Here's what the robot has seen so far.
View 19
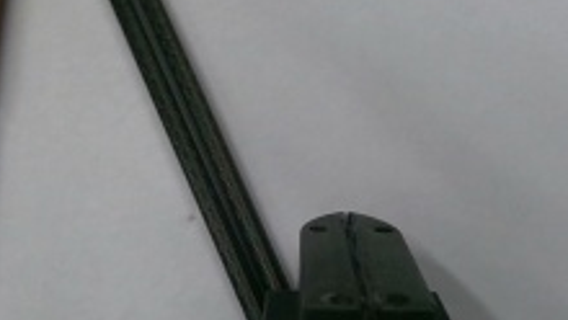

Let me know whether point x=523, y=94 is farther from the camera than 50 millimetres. Yes.
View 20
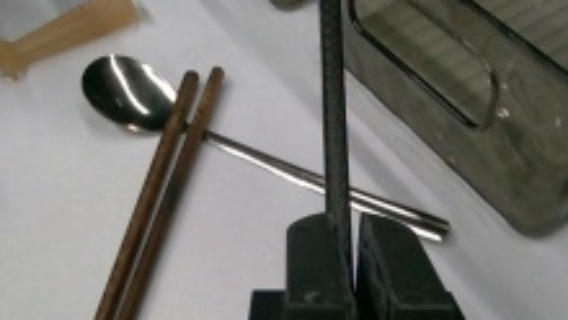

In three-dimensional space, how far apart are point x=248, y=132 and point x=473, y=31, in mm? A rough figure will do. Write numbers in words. One hundred fourteen millimetres.
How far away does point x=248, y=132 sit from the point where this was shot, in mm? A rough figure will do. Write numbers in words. Two hundred sixty-one millimetres.
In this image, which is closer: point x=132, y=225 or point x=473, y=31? Point x=473, y=31.
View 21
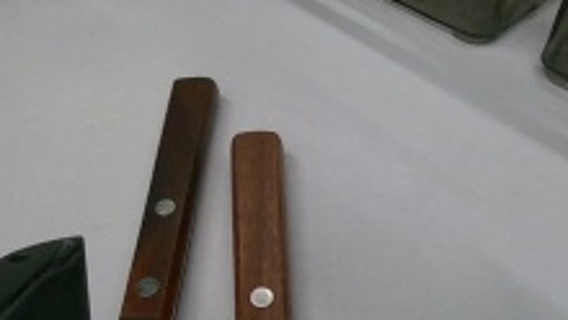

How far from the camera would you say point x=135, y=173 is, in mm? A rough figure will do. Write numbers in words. One hundred eighty-four millimetres.
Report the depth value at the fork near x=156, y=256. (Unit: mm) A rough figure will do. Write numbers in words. One hundred forty-nine millimetres.
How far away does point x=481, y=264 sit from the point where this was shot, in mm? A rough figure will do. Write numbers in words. One hundred fifty-two millimetres.
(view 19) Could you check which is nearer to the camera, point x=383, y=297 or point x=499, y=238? Point x=383, y=297.
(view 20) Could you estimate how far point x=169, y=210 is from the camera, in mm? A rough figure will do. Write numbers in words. Two hundred thirty-three millimetres.
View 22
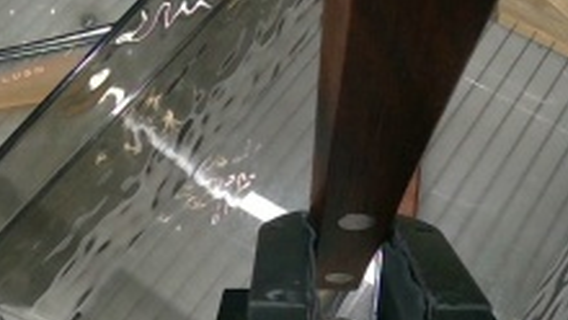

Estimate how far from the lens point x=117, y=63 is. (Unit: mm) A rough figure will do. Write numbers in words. One hundred ninety-five millimetres.
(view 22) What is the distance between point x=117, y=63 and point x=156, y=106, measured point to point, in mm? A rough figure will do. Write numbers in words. Nineteen millimetres.
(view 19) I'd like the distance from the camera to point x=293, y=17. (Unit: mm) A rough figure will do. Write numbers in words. One hundred thirty-seven millimetres.
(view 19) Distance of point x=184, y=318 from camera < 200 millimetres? Yes.
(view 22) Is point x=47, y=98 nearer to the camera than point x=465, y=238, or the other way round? Point x=47, y=98.
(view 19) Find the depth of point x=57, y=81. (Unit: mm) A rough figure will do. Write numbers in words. One hundred thirty-five millimetres.
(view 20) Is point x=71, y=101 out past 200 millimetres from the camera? Yes.
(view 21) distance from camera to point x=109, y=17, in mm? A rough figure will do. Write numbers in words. Two hundred fifty-three millimetres.
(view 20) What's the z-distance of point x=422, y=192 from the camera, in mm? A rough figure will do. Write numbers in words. Two hundred twenty-seven millimetres.
